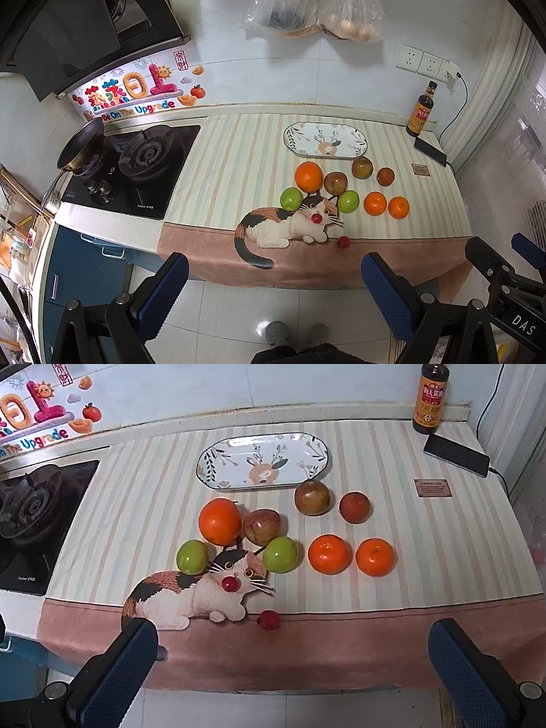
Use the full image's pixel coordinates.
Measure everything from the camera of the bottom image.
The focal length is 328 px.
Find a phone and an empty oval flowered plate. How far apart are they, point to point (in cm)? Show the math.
Phone: pixel (456, 453), depth ≈ 66.6 cm
Empty oval flowered plate: pixel (262, 460), depth ≈ 69.2 cm
Gap across the image ≈ 43.9 cm
Depth gap = 69.2 − 66.6 = 2.6 cm
Distance = √(gap across the image² + depth gap²) = √(43.9² + 2.6²) = 44.0 cm
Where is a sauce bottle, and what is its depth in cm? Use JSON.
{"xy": [433, 387], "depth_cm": 61.0}
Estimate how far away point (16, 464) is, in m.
0.824
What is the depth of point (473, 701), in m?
0.076
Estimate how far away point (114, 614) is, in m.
0.514
